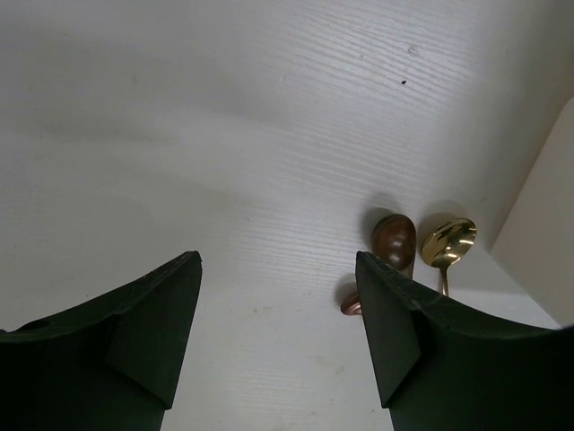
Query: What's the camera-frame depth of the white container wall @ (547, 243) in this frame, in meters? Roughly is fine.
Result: 0.21 m
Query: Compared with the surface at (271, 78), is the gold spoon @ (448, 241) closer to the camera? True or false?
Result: False
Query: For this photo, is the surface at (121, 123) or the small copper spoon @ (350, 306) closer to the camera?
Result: The surface at (121, 123)
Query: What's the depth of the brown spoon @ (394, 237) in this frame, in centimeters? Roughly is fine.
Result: 22 cm
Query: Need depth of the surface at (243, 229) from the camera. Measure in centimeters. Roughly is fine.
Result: 22 cm
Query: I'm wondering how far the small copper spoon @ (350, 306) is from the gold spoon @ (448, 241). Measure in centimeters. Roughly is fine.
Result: 8 cm
